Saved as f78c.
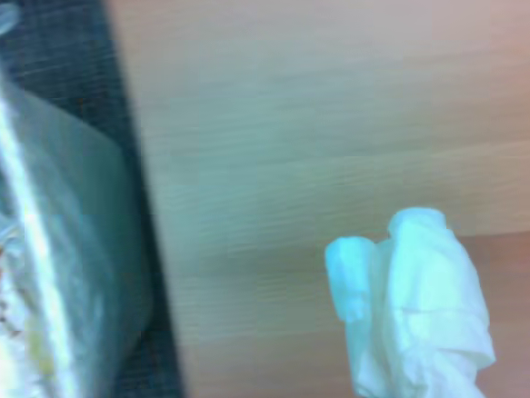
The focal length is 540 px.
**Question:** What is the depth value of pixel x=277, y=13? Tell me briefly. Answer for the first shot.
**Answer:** 0.236 metres.

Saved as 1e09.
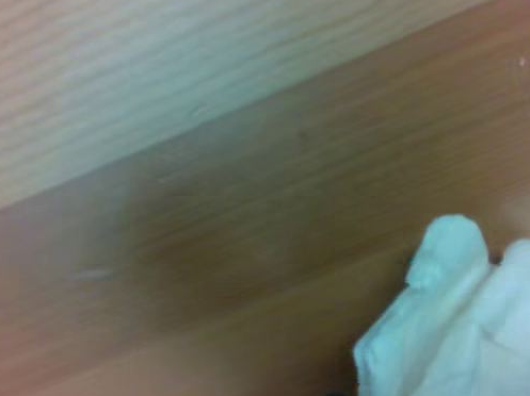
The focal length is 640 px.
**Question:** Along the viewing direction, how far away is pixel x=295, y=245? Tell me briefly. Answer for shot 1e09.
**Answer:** Depth: 0.126 metres.

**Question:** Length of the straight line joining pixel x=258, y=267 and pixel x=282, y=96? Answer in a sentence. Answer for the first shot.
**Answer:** It's about 0.076 metres.

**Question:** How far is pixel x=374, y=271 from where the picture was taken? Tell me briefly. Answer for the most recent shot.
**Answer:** Somewhere near 0.128 metres.

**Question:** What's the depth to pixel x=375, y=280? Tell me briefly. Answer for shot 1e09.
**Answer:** 0.128 metres, roughly.

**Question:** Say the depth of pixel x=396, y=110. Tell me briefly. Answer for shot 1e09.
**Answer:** Around 0.120 metres.

